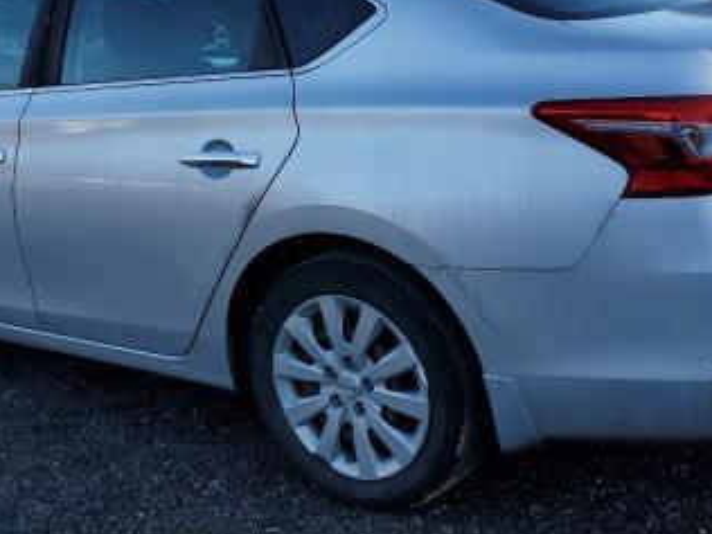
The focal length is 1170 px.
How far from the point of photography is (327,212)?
3.01 metres

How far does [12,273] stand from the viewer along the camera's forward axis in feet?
12.7

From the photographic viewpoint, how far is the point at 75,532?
329 cm

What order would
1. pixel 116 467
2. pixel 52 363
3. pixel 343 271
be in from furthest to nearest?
pixel 52 363, pixel 116 467, pixel 343 271

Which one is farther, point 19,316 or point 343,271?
point 19,316

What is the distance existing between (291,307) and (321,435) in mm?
381

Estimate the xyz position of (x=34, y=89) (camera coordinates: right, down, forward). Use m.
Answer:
(-1.05, -0.58, 3.75)

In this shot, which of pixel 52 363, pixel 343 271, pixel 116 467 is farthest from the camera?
pixel 52 363

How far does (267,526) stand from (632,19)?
5.54 feet

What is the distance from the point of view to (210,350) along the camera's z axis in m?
3.45

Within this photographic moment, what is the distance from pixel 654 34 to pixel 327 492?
4.97 feet

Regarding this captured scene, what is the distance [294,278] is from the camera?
320cm

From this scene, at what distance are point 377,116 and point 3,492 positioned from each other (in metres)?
1.65

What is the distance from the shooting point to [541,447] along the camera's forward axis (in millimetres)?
3259

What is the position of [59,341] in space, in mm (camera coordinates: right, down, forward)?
(-977, 245, 3834)

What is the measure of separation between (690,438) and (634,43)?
94 cm

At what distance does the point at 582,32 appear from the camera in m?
2.92

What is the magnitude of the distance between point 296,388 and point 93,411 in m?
1.08

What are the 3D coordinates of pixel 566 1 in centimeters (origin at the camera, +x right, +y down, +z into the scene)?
(57, -73, 320)

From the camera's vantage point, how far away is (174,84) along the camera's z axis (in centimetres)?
340

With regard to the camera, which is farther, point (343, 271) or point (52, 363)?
point (52, 363)

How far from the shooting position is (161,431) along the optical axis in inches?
154
